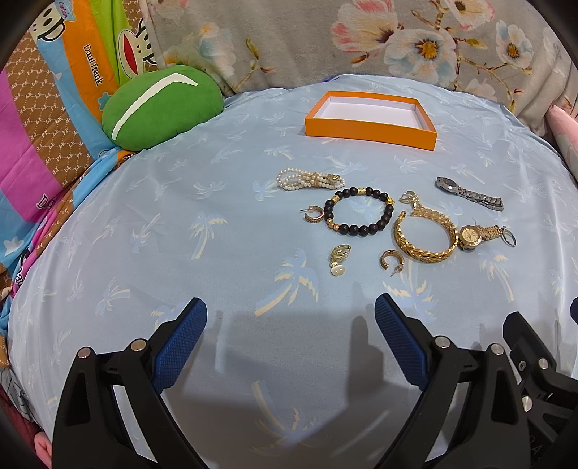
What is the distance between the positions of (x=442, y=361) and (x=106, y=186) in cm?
56.3

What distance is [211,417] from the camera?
9.0 cm

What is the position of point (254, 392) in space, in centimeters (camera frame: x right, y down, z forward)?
(-2.0, 9.0, 10.2)

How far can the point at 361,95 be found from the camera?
41.1 centimetres

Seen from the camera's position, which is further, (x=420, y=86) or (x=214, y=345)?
(x=420, y=86)

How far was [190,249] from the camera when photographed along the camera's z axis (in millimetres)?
188

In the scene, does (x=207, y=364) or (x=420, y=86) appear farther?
(x=420, y=86)

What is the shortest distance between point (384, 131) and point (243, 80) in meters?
0.487

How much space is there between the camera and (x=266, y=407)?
0.312 feet

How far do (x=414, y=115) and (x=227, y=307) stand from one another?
487 millimetres

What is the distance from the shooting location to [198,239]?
7.69 inches

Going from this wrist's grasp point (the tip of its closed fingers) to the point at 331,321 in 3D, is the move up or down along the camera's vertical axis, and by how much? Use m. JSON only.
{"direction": "down", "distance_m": 0.019}

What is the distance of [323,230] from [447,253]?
0.105 m

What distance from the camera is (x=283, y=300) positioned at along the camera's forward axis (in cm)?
14.3

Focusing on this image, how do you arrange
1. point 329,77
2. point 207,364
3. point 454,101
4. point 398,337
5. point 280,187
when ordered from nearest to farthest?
point 398,337 → point 207,364 → point 280,187 → point 454,101 → point 329,77

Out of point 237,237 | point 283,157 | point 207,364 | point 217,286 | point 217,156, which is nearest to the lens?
point 207,364

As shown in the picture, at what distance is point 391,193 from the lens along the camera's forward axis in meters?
0.207

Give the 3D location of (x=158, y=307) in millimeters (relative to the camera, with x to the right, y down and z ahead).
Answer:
(-103, 58, 147)

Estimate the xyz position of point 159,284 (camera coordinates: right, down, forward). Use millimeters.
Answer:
(-110, 43, 163)

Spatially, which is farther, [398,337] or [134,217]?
[134,217]

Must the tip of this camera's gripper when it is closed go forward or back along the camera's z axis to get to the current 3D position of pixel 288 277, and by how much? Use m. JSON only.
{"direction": "forward", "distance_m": 0.025}

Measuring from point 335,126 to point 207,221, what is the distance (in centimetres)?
23.4

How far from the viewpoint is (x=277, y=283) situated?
153mm

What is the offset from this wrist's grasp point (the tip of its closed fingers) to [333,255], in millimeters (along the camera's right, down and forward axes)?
(33, -19, 29)

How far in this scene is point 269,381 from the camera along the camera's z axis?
0.106 m

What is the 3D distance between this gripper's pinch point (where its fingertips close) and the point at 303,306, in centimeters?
1.7

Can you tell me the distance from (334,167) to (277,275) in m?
0.157
